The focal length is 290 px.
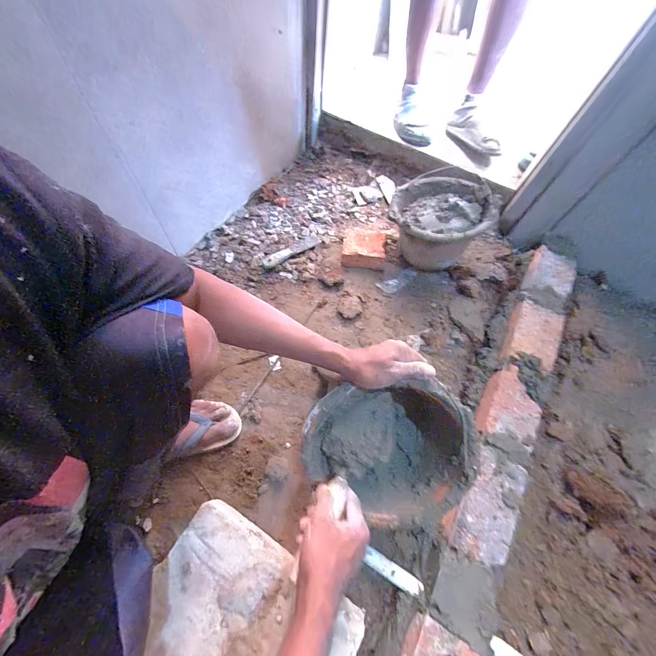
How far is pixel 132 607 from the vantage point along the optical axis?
34.1cm

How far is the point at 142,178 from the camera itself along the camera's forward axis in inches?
24.08

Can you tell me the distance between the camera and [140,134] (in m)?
0.575

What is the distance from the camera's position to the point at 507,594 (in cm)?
52.2

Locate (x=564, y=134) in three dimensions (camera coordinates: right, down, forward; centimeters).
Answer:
(59.2, -48.3, 72.0)

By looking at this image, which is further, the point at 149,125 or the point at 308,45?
the point at 308,45

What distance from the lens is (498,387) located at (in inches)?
24.95

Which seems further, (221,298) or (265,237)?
(265,237)

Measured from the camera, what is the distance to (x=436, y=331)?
724mm

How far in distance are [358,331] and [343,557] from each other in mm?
471

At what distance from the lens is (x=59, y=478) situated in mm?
213

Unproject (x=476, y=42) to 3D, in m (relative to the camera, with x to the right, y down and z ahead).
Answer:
(0.681, -1.308, 1.321)

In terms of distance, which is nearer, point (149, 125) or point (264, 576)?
point (264, 576)

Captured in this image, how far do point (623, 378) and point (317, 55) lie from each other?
1.131 meters

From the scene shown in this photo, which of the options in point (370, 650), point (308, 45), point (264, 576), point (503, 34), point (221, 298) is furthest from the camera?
point (503, 34)

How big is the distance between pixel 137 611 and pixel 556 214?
1.195 metres

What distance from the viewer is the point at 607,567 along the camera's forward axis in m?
0.513

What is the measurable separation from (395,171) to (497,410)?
0.873 m

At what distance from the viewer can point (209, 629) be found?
40.2 centimetres

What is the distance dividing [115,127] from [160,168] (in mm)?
118

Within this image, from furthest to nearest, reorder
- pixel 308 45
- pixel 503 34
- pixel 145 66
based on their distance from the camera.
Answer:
pixel 503 34, pixel 308 45, pixel 145 66

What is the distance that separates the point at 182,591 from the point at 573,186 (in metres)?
1.210

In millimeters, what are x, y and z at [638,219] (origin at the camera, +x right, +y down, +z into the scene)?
(805, -281, 748)
